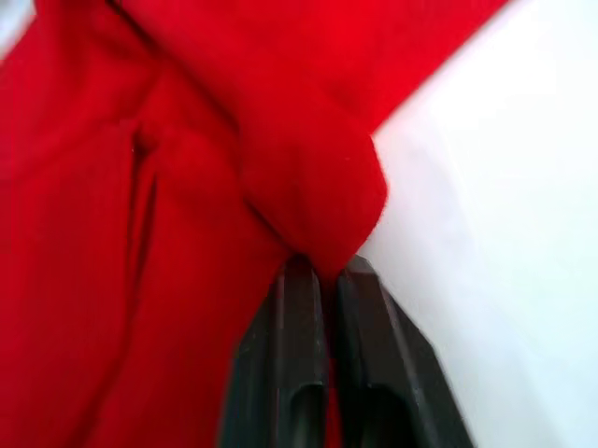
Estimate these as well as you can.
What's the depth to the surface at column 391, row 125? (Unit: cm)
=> roughly 10.3 cm
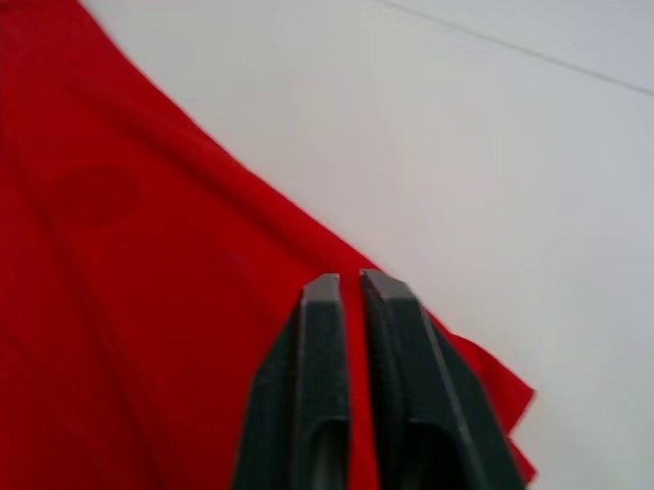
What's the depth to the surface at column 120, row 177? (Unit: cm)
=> roughly 18.7 cm
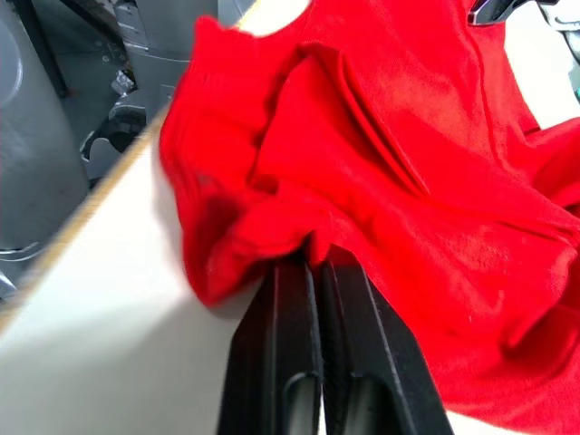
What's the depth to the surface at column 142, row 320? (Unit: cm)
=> roughly 8.6 cm
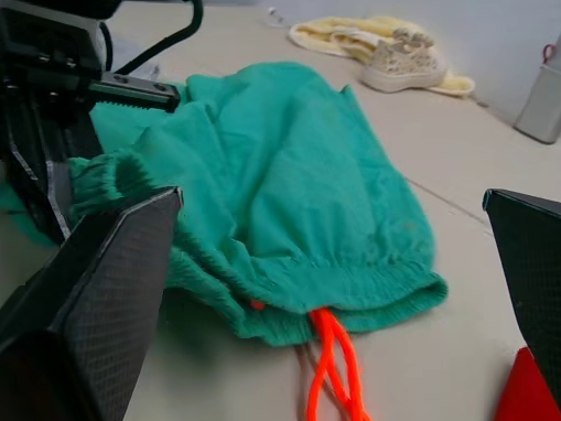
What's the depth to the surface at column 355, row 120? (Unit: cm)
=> roughly 41.0 cm
